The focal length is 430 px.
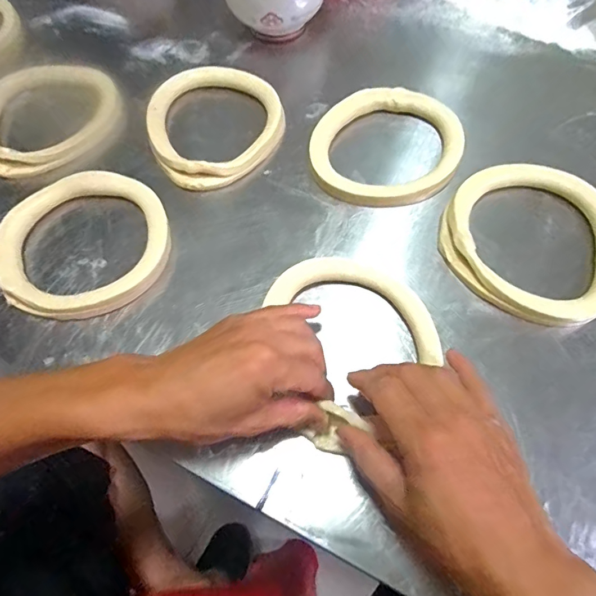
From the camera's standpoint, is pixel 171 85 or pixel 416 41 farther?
pixel 416 41

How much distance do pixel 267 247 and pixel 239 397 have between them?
0.192 metres

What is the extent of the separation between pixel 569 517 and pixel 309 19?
619 millimetres

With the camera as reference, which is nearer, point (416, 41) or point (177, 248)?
point (177, 248)

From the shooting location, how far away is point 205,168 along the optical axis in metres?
0.452

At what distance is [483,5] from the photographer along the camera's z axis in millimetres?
591

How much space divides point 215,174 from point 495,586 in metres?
0.410

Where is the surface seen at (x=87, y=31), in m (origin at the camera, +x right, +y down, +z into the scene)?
(-0.301, -0.381, 0.619)

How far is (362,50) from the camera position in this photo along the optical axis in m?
0.567

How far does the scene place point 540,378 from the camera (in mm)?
354

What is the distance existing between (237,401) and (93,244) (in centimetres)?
26.0

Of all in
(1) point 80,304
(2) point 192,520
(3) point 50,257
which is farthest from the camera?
(2) point 192,520

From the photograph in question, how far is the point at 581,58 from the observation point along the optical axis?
0.534 metres

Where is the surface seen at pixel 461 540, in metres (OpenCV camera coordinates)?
(0.086, 0.128, 0.228)

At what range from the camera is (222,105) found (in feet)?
1.691

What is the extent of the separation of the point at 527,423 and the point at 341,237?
22.7cm

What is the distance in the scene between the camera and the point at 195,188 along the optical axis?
17.99 inches

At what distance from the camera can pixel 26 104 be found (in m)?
0.527

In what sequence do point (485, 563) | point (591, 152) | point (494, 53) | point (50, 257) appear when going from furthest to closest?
point (494, 53) → point (591, 152) → point (50, 257) → point (485, 563)

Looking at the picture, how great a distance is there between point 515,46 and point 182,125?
430 mm

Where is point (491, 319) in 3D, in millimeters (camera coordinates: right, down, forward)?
(170, 19, 380)

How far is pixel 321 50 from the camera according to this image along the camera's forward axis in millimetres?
576

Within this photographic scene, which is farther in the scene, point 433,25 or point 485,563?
point 433,25
